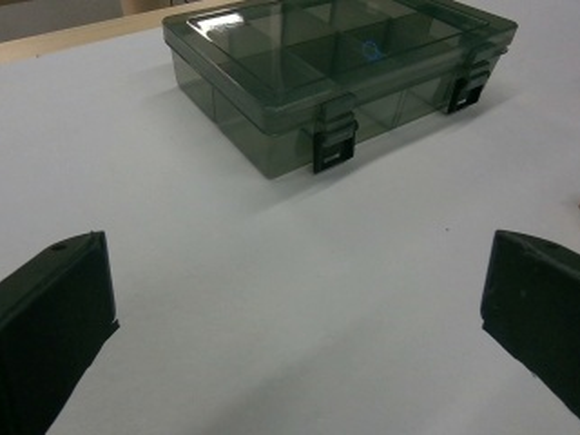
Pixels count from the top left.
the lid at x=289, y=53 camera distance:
235mm
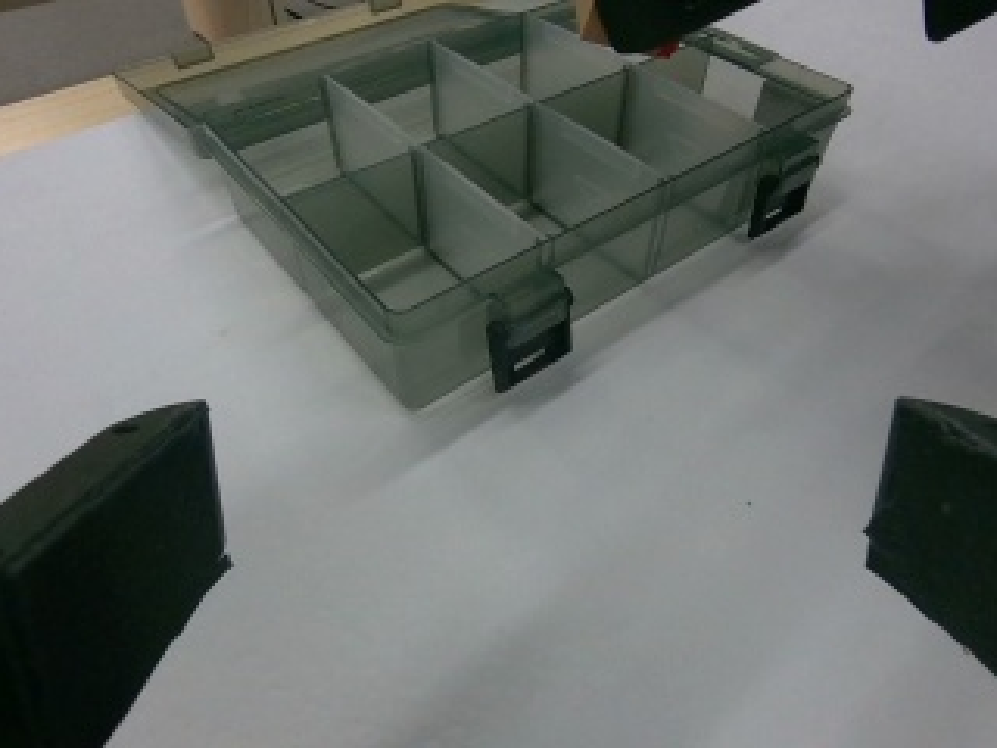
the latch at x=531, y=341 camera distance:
190mm
